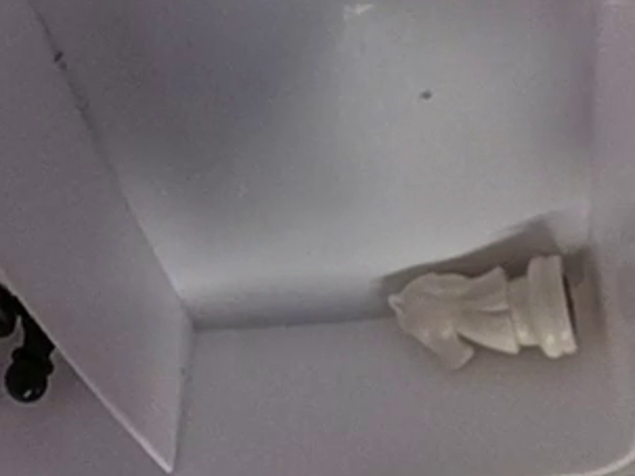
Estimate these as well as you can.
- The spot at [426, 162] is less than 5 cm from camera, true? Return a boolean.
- False
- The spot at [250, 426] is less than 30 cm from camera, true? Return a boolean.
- True
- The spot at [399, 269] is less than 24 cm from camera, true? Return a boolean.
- True
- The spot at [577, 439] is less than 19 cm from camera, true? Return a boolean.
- True
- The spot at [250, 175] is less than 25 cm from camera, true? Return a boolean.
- True
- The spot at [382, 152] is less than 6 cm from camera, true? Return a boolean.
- False
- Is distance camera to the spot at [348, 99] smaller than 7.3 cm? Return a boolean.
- False
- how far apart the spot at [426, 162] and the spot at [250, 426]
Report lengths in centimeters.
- 5.8 cm
